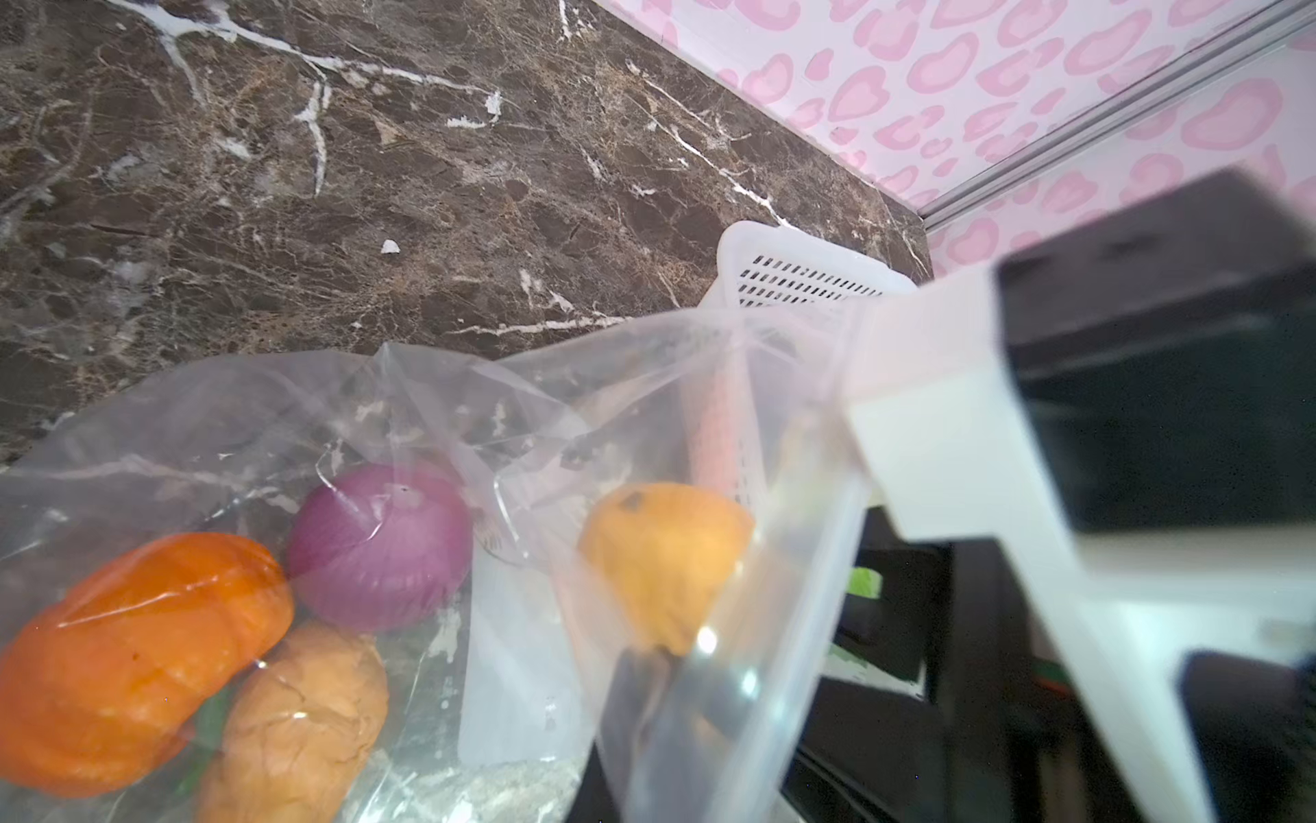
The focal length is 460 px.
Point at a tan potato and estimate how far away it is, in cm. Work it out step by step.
Pixel: (299, 728)
Opposite edges: (233, 706), (364, 766)
Size in the image = √((364 - 233)² + (766 - 706)²) = 144 px
Real size ≈ 5.7 cm
Distance = focal length × real size / size in the image = 460 × 5.7 / 144 = 18.2 cm
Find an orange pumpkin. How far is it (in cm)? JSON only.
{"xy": [136, 655], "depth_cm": 14.8}
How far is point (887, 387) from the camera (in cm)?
5.7
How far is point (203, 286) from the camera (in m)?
0.228
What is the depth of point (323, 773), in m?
0.179
